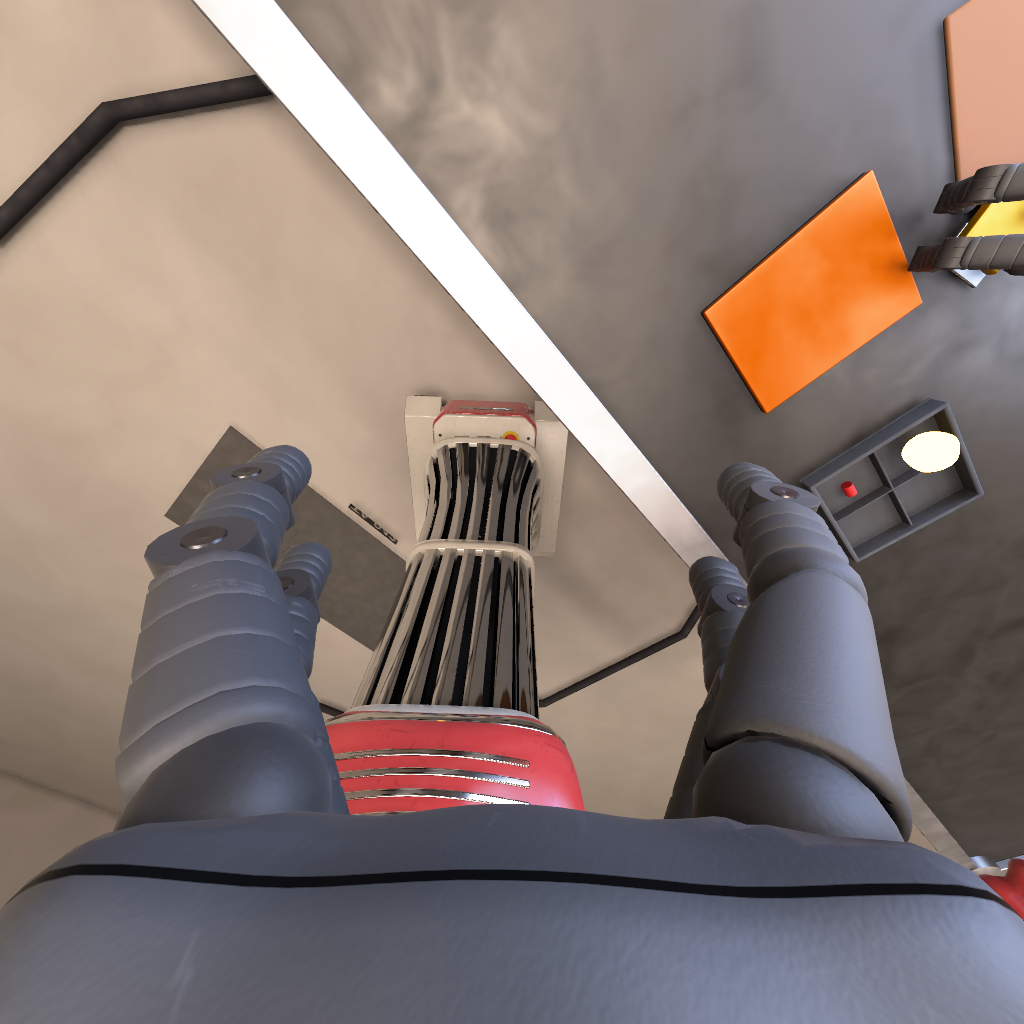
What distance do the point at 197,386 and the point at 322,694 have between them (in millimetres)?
1483

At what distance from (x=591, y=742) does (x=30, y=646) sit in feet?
8.981

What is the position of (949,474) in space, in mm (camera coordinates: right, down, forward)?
(462, -40, 409)

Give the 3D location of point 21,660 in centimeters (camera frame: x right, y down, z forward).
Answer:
(-231.5, 70.1, 182.7)

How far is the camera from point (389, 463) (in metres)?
1.332

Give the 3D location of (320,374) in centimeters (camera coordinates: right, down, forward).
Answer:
(-59.1, -42.4, 119.4)

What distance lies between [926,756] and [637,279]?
3.010ft

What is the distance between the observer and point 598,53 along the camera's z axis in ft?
0.873

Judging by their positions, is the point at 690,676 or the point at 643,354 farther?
the point at 690,676

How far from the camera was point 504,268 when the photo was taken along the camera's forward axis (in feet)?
1.072

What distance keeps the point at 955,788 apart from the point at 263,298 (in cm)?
191.5

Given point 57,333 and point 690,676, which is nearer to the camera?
point 57,333

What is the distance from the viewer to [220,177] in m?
0.969

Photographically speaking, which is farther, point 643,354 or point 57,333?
point 57,333

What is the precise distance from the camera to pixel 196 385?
1.213 meters

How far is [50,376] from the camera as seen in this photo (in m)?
1.204

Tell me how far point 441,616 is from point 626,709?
68.51 inches

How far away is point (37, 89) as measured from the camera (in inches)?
35.30

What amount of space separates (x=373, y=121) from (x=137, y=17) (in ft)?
3.981

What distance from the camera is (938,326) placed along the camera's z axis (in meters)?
0.345

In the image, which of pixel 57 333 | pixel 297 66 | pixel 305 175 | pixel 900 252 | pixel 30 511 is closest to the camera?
pixel 297 66

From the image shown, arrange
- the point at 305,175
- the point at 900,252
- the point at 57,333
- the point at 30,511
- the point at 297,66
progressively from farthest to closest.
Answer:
the point at 30,511 → the point at 57,333 → the point at 305,175 → the point at 900,252 → the point at 297,66

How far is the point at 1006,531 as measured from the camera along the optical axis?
0.445 meters
